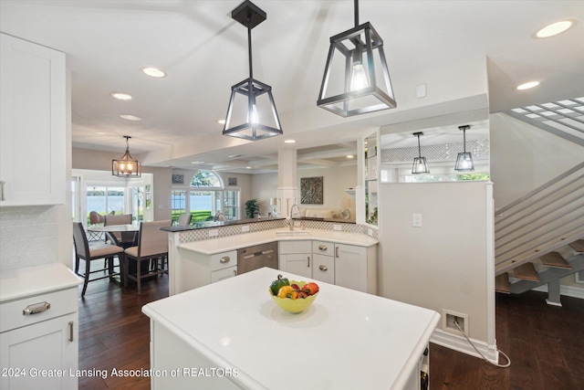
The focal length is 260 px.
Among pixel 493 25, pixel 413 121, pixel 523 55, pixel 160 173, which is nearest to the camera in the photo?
pixel 493 25

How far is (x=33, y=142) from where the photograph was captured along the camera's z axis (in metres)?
1.69

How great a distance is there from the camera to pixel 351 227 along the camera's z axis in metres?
3.48

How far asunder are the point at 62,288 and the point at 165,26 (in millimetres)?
1666

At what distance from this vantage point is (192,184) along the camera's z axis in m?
9.23

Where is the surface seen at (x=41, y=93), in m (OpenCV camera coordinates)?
(-1.65, -0.67, 1.71)

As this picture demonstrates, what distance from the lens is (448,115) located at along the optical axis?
233 cm

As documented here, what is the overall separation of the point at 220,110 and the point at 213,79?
83cm

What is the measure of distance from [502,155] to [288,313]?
4245 millimetres

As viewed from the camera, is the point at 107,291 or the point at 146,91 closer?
the point at 146,91

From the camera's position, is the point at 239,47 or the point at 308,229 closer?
the point at 239,47

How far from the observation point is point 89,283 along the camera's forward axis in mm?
4133

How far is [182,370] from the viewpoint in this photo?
1062mm

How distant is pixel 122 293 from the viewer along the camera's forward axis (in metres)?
3.72

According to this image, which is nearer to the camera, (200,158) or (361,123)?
(361,123)

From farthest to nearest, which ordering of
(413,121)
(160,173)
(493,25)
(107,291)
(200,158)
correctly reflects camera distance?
(160,173) → (200,158) → (107,291) → (413,121) → (493,25)

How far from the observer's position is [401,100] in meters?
2.26

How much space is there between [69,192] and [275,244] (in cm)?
200

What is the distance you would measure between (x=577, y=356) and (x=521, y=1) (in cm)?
281

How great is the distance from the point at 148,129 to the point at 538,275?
574 cm

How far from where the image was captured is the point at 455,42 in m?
1.71

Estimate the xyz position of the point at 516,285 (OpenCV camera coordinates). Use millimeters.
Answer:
(3055, 1227, 3541)

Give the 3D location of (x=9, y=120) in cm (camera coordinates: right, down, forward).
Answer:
(-173, -46, 159)
